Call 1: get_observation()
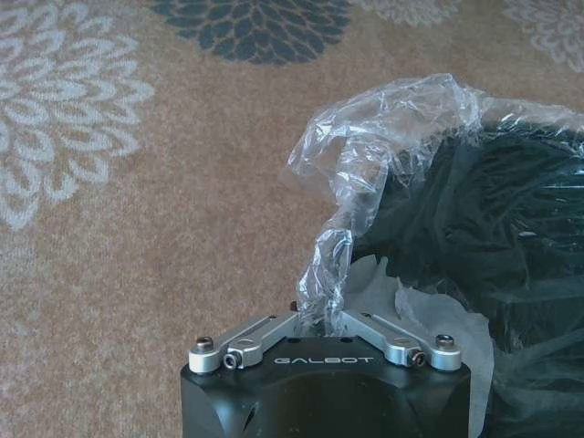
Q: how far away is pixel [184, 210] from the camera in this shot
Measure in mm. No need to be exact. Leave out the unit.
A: 454
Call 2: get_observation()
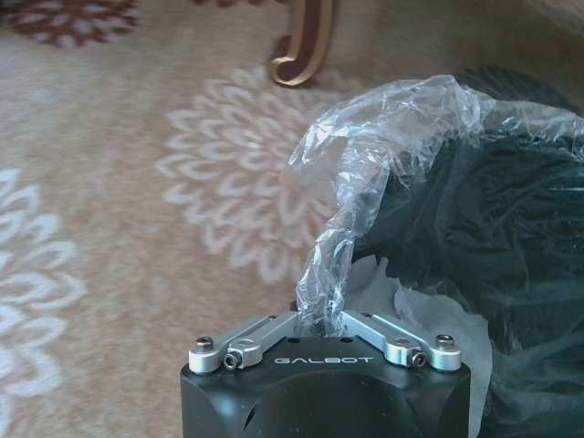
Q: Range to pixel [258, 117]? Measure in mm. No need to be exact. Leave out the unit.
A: 610
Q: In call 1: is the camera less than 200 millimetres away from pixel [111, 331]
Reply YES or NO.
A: NO.
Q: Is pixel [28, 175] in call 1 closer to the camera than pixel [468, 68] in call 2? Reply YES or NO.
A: YES.
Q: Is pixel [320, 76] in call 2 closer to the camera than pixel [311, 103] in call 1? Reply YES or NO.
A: NO.
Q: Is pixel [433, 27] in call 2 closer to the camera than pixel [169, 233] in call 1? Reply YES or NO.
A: NO.
